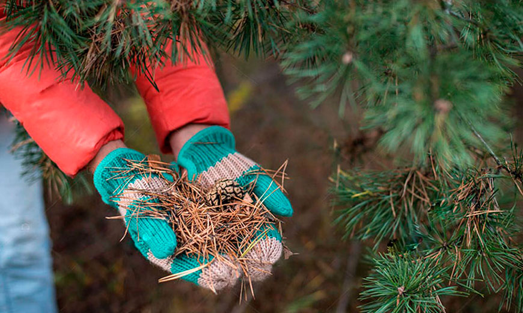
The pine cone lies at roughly 73.7 cm from the camera.
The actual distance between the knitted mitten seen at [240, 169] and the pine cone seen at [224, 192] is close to 5.2 cm.
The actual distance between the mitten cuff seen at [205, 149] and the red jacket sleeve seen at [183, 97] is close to 7.7 cm.
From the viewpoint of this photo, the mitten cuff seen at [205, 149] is 80.4 cm away.
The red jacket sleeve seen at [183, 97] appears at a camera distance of 80.7 cm.
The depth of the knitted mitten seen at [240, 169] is 77.6 cm.
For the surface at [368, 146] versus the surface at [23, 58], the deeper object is the surface at [368, 146].
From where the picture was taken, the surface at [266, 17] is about 67.7 cm away.
